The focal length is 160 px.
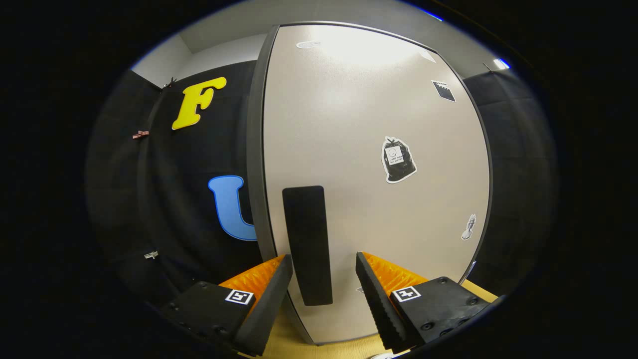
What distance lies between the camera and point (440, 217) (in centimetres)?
18.3

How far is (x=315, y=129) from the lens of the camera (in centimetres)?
16.1

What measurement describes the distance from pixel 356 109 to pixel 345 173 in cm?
8.7

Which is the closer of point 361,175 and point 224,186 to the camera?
point 361,175

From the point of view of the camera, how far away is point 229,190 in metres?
0.52

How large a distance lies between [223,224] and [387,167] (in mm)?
594

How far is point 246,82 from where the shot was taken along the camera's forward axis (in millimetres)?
538

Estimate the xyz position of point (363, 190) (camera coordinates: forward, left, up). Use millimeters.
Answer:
(167, -42, -5)

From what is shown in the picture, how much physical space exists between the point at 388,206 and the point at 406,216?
3.1 centimetres

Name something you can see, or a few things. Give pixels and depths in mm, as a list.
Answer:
- shoe cabinet door (369, 149): 167 mm

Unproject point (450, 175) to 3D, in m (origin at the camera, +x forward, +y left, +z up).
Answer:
(0.182, -0.184, 0.018)

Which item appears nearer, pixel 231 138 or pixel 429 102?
pixel 429 102

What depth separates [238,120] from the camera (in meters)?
0.54

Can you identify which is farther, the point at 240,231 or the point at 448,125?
the point at 240,231

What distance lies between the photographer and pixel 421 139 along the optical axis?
17.4 cm

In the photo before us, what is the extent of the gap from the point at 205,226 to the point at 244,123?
495 millimetres

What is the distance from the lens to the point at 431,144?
176 mm

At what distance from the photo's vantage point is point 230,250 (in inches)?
20.98
